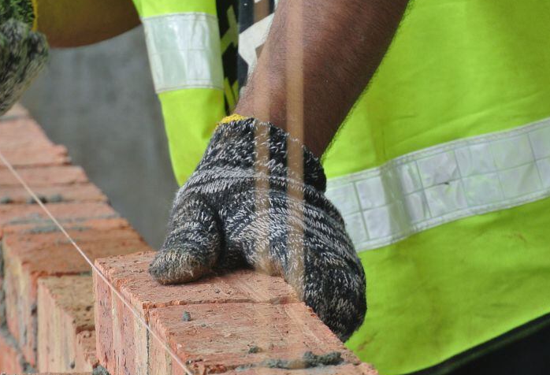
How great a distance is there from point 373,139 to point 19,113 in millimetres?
4269

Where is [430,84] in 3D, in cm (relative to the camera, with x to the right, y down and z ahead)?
(30, -20, 432)

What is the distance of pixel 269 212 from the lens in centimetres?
318

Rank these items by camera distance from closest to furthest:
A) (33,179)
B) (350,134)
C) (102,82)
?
(350,134) → (33,179) → (102,82)

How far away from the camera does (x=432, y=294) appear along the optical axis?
4.50 meters

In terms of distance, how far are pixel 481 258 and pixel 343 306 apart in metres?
1.21

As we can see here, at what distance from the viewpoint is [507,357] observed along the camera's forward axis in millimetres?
4506

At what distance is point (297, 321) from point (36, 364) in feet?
6.96

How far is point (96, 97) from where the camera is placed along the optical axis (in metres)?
13.1

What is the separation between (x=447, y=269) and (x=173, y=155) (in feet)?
2.59

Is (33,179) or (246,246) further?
(33,179)

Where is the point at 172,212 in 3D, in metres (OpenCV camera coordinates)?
(-0.16, 0.04, 3.50)

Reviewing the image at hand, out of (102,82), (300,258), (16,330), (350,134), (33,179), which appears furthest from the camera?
(102,82)

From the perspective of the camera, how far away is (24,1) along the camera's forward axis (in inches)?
205

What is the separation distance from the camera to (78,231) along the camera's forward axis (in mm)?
5492

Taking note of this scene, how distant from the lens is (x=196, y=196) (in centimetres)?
339

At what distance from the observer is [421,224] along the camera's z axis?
174 inches

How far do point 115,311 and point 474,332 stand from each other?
1.21 meters

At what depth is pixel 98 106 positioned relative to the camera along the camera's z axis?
1313cm

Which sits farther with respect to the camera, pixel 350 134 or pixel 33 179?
pixel 33 179

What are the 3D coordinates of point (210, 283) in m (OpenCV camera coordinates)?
(-0.10, 0.14, 3.37)

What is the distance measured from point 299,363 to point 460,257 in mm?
1659

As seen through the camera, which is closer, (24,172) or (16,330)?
(16,330)
